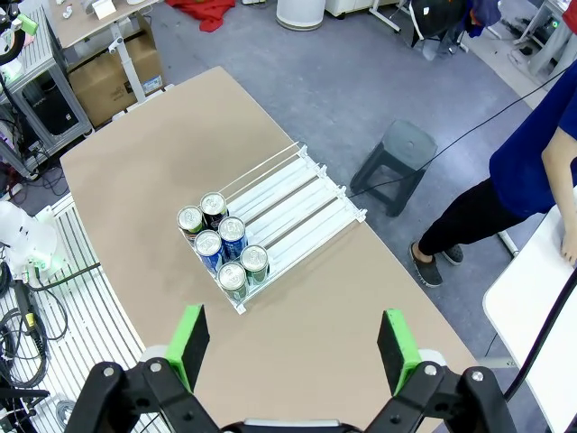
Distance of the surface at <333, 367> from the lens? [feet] The depth at the surface at <333, 367> is 2.1 feet.
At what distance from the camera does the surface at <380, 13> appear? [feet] The depth at the surface at <380, 13> is 8.4 feet.
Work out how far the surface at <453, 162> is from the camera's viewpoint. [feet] Measured from the camera, the surface at <453, 162> is 6.6 feet away.
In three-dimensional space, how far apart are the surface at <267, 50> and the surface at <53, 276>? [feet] The straight-line distance between the surface at <267, 50> and the surface at <53, 276> is 7.0 feet.
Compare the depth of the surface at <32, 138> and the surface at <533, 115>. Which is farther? Comparing how far the surface at <32, 138> and the surface at <533, 115> are from the camera, the farther is the surface at <32, 138>.
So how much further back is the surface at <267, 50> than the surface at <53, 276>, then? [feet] The surface at <267, 50> is more remote from the camera than the surface at <53, 276> by 4.6 feet.
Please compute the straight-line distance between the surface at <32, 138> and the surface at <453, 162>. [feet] Taking depth into account, the surface at <32, 138> and the surface at <453, 162> are 9.1 feet apart.
